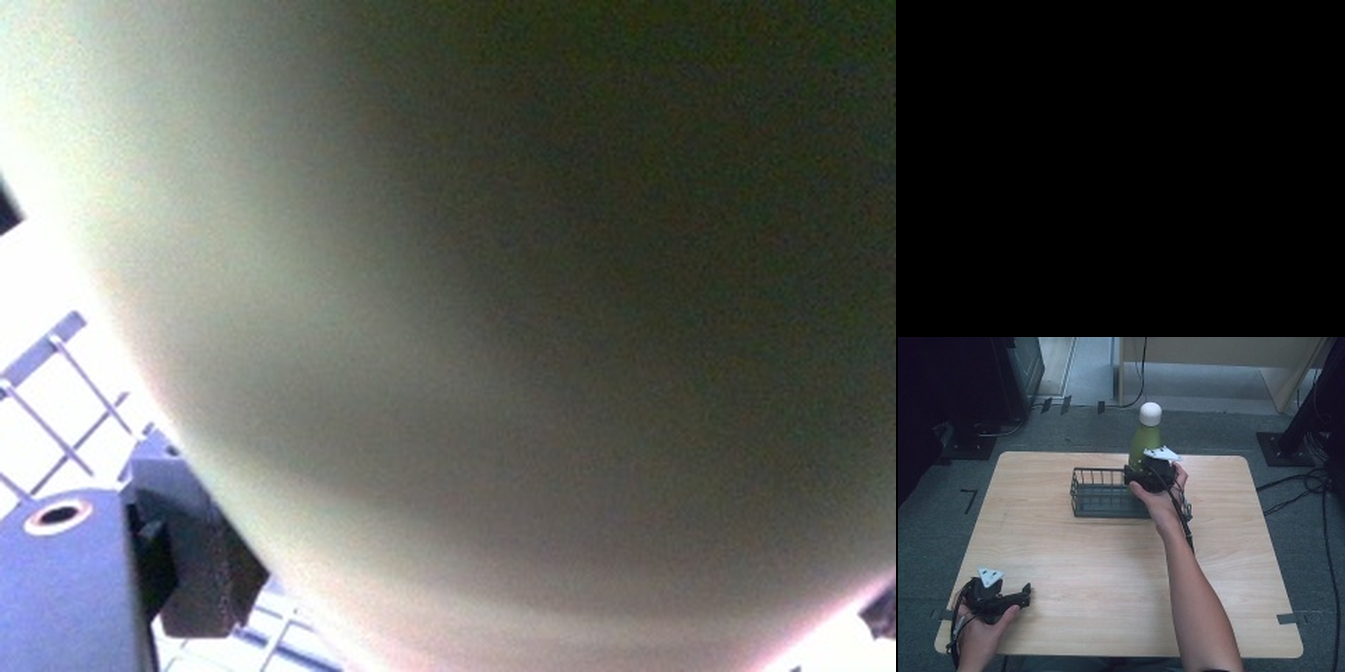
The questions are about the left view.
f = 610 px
From where the picture was taken, the spot at column 23, row 256 is about 44.8 centimeters away.
The distance between the lens and the spot at column 216, row 570 is 8.1 centimeters.
Between the spot at column 152, row 513 and the spot at column 18, row 364, the one that lies farther from the camera is the spot at column 18, row 364.
Along the camera's viewing axis, the spot at column 93, row 522 is 7.0 centimeters out.
The estimated distance from the spot at column 152, row 513 to the spot at column 216, row 570 is 1.1 centimeters.
Taking depth into account, the spot at column 18, row 364 and the spot at column 93, row 522 are 15.3 centimeters apart.
